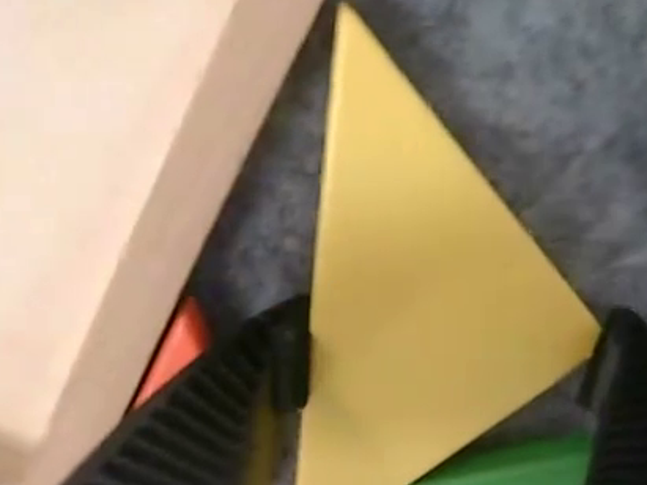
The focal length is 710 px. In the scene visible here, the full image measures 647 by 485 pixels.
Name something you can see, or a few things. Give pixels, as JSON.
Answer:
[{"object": "yellow triangle", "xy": [410, 287]}]

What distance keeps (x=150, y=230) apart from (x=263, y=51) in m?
0.034

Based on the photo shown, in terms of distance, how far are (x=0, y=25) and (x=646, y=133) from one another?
9.8 cm

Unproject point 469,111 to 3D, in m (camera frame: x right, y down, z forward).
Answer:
(0.022, -0.020, 0.108)

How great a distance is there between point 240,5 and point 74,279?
0.172 ft

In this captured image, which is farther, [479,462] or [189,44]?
[479,462]

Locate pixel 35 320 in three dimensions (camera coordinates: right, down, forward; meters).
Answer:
(-0.047, 0.013, 0.123)

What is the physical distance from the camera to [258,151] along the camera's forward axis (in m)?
0.113

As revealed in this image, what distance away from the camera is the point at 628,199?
4.43 inches

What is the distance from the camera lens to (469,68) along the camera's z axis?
0.105 m

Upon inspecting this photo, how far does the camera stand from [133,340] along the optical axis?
0.120 metres

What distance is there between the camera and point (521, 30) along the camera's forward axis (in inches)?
4.04

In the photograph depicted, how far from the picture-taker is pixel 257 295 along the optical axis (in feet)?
0.399

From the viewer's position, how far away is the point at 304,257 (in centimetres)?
11.8

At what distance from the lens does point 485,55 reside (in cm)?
10.4

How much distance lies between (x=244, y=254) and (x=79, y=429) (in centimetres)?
4.2
